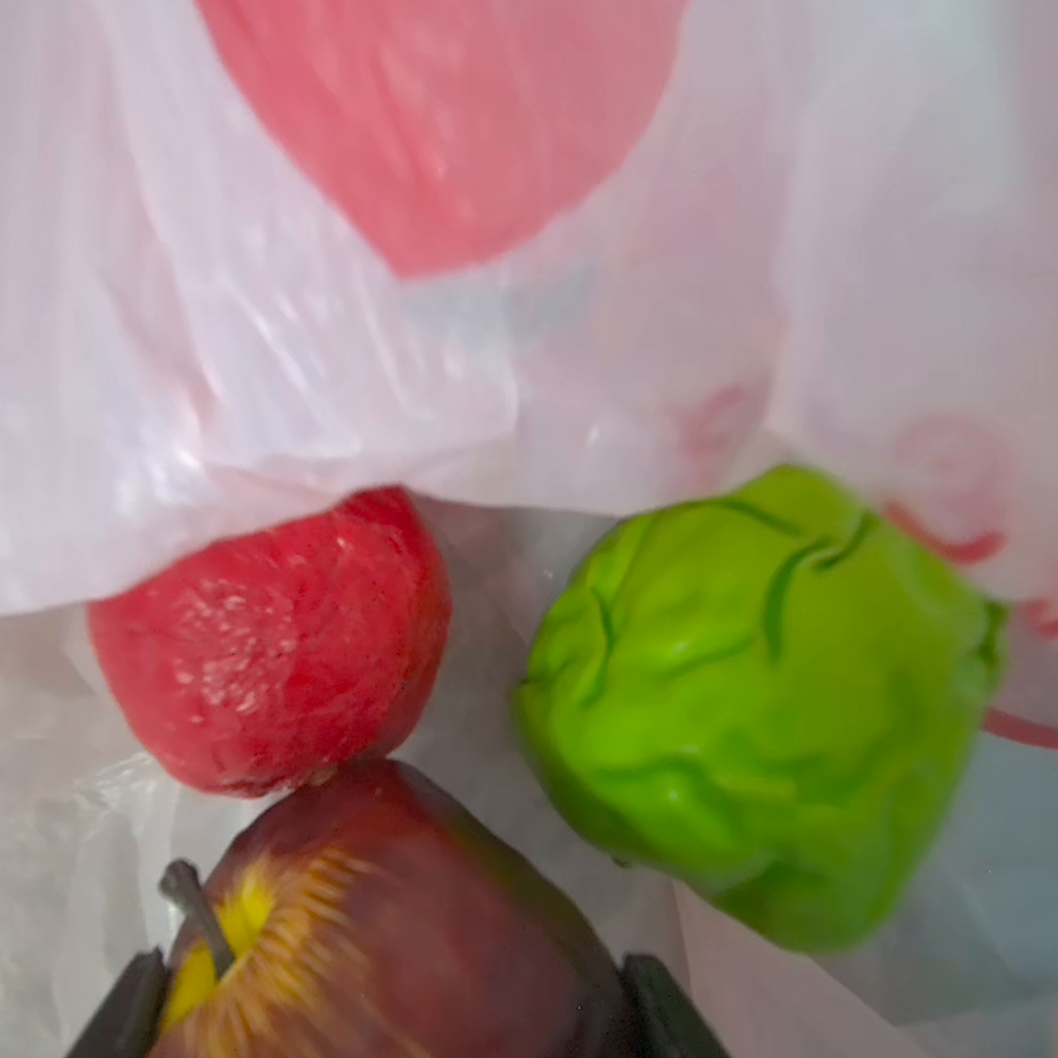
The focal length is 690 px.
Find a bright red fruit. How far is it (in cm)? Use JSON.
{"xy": [271, 648], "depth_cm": 9.7}
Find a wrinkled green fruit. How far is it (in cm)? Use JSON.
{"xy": [761, 704], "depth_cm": 9.6}
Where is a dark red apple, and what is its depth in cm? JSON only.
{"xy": [389, 1002], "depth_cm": 6.9}
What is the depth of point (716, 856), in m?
0.102
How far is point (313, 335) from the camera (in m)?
0.058
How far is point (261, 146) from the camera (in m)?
0.054
